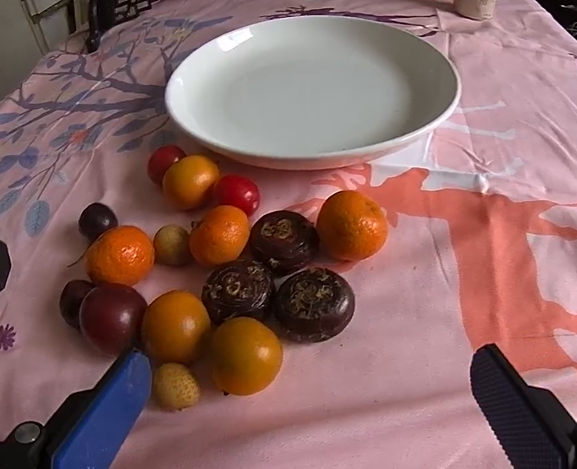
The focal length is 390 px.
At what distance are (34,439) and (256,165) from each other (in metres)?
0.222

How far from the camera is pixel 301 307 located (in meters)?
0.188

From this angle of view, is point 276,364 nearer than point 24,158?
Yes

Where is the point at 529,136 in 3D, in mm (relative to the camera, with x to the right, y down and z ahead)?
(207, -86, 280)

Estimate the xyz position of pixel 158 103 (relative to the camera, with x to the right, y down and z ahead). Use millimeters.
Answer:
(-133, -132, 362)

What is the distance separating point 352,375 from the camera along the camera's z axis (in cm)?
18.3

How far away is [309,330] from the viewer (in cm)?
18.7

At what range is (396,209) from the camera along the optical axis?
250 mm

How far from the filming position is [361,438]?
0.519 feet

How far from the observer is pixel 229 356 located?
170 mm

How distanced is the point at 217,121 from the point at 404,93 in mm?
168

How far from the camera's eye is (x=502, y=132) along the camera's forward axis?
0.287m

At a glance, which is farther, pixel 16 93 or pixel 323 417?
pixel 16 93

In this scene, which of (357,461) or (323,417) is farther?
(323,417)

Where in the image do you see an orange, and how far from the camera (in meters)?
[245, 356], 0.169 meters

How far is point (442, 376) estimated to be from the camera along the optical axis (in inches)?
6.93

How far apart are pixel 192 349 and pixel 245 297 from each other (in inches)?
1.53

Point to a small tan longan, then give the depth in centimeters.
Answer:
(176, 386), 16.9 centimeters

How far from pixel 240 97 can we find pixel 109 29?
42.3cm
